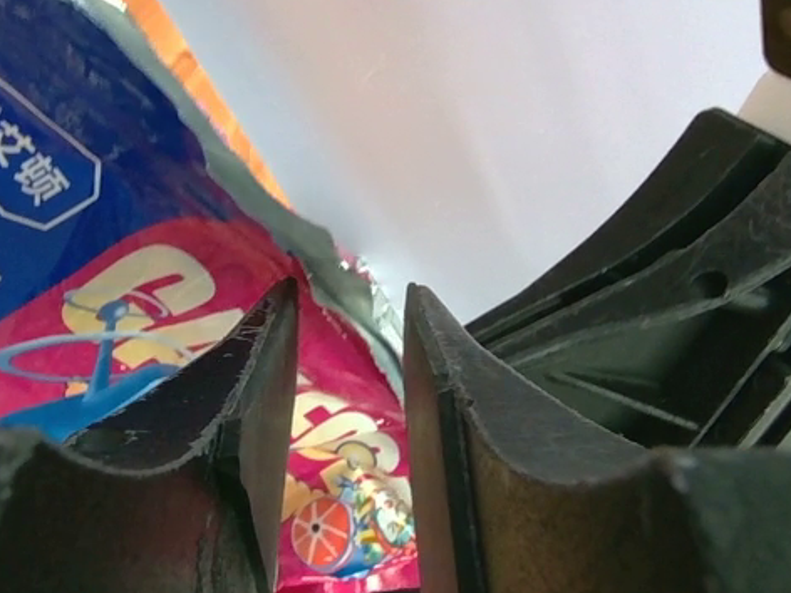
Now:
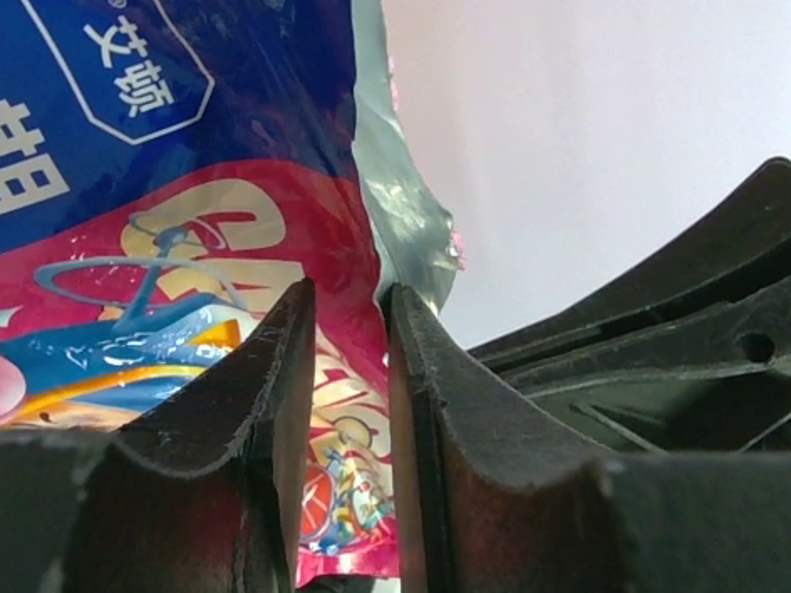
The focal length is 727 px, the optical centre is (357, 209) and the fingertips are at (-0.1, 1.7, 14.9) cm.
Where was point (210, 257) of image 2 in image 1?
[158, 326]
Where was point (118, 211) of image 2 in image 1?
[52, 292]
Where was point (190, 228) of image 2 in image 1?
[129, 301]
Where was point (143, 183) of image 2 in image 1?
[66, 262]
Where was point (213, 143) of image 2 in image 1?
[119, 215]
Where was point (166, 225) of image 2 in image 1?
[104, 300]
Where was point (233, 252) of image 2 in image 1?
[177, 316]
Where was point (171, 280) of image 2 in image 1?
[127, 352]
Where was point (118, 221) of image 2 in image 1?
[55, 301]
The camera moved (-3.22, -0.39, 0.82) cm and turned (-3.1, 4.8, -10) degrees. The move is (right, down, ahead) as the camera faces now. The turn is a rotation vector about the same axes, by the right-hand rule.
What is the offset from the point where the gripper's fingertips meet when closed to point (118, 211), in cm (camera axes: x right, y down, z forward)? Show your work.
In image 1: (52, 292)
Lens distortion: small
Without the rotation = (52, 292) rotated by (3.1, -4.8, 10) degrees = (-28, 193)
Shift in x = -28 − 118 = -146 px
Pixels from centre = -28 − 357 = -385 px
Depth = (focal length × move right − pixels from centre × move ahead) ÷ shift = (727 × (-3.22) − (-385) × 0.82) ÷ (-146) = (-2340.94 − (-315.7)) ÷ (-146) = -2025.24 ÷ (-146) = 13.9 cm
Right of the camera = (x − centre x) × depth ÷ focal length = (118 − 357) × 13.9 ÷ 727 = -4.6 cm
Down from the camera = (y − centre y) × depth ÷ focal length = (211 − 209) × 13.9 ÷ 727 = 0.0 cm
Offset = (right, down, depth) − fingertips = (-4.6, 0.0, 13.9) − (-0.1, 1.7, 14.9) = (-4.5, -1.7, -1.0) cm
Between the fingers? no
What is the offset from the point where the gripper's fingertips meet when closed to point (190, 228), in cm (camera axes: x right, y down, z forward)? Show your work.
In image 1: (129, 301)
Lens distortion: small
Without the rotation = (129, 301) rotated by (3.1, -4.8, 10) degrees = (52, 216)
Shift in x = 52 − 190 = -138 px
Pixels from centre = 52 − 357 = -305 px
Depth = (focal length × move right − pixels from centre × move ahead) ÷ shift = (727 × (-3.22) − (-305) × 0.82) ÷ (-138) = (-2340.94 − (-250.1)) ÷ (-138) = -2090.84 ÷ (-138) = 15.2 cm
Right of the camera = (x − centre x) × depth ÷ focal length = (190 − 357) × 15.2 ÷ 727 = -3.5 cm
Down from the camera = (y − centre y) × depth ÷ focal length = (228 − 209) × 15.2 ÷ 727 = 0.4 cm
Offset = (right, down, depth) − fingertips = (-3.5, 0.4, 15.2) − (-0.1, 1.7, 14.9) = (-3.4, -1.3, 0.3) cm
Between the fingers? maybe
